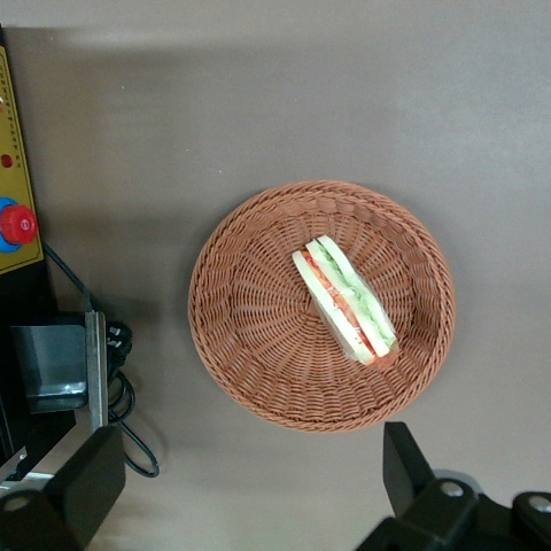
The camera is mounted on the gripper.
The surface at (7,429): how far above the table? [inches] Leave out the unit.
4.8
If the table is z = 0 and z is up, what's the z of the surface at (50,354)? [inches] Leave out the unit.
2.7
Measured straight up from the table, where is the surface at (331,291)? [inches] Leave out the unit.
3.3
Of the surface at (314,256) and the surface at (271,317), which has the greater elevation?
surface at (314,256)
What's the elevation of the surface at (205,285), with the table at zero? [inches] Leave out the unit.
1.9
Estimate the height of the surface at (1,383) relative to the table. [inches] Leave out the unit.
4.6
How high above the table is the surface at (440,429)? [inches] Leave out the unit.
0.0
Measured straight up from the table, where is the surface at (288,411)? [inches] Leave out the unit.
1.7
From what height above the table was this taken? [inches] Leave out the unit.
20.2
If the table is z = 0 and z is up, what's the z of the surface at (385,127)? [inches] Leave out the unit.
0.0
